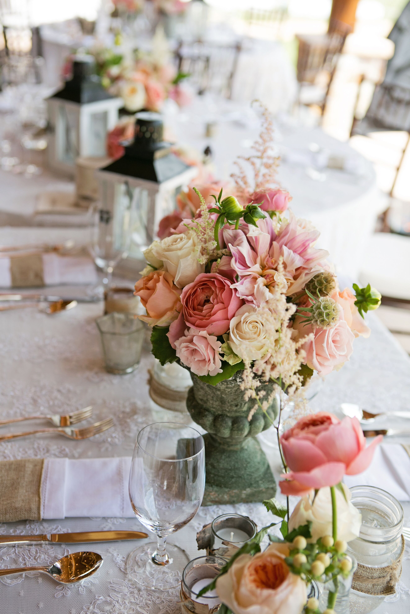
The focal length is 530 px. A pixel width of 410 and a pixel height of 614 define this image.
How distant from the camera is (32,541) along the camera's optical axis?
2.42 feet

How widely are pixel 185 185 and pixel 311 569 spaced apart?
1.18 m

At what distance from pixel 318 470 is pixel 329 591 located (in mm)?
140

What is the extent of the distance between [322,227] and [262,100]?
280 centimetres

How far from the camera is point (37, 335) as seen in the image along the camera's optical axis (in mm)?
1219

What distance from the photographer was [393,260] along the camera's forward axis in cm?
243

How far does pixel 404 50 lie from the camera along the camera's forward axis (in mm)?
3879

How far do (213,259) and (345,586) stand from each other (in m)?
0.41

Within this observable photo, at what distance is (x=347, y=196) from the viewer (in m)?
1.97

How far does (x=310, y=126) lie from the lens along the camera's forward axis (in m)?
2.85

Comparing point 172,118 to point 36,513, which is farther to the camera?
point 172,118

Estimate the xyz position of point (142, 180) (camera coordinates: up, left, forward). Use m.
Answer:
(0.32, 0.16, 1.33)

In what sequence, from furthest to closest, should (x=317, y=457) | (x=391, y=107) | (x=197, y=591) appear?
(x=391, y=107) > (x=197, y=591) > (x=317, y=457)

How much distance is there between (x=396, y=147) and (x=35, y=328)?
3667 millimetres

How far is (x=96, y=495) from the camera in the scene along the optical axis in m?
0.81

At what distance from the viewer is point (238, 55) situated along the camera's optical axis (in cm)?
436

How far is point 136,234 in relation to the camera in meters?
1.44

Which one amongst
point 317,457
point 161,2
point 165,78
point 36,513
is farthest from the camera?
point 161,2

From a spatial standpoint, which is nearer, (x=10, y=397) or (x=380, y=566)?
(x=380, y=566)

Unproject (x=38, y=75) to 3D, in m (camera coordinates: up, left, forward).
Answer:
(1.38, 0.99, 3.12)

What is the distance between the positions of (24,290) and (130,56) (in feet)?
4.26

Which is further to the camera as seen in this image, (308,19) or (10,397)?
(308,19)

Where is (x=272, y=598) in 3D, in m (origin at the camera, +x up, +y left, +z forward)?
(-0.24, -0.06, 0.43)
